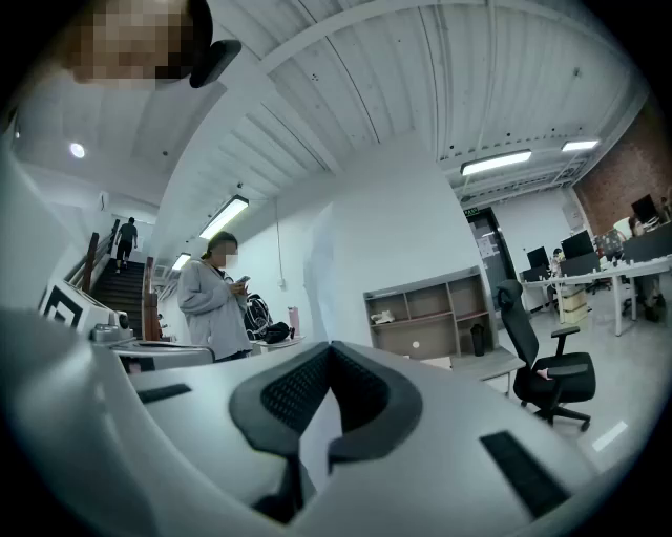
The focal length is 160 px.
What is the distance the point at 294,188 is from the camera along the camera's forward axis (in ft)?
6.59

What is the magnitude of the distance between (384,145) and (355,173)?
479 mm

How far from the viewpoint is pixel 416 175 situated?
1.28 metres

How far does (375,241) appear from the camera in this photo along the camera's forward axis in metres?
1.39

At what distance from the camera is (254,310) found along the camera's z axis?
1402mm

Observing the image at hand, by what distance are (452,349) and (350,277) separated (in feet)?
3.44

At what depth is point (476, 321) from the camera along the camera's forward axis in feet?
2.90

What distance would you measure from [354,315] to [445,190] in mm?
1381

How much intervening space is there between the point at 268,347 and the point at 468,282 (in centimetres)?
163.8

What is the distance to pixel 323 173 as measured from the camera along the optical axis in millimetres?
1799

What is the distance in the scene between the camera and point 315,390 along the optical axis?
0.08 m

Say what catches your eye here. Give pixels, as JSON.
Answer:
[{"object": "black office chair", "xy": [547, 363]}]

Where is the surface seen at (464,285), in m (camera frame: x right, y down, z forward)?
(0.961, 0.143, 0.976)

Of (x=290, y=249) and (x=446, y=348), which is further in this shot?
(x=290, y=249)

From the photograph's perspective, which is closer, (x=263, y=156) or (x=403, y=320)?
(x=403, y=320)

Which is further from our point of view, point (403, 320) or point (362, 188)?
point (362, 188)

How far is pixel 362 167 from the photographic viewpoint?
61.34 inches

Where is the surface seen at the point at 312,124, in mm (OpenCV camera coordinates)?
(-211, -1377, 1225)
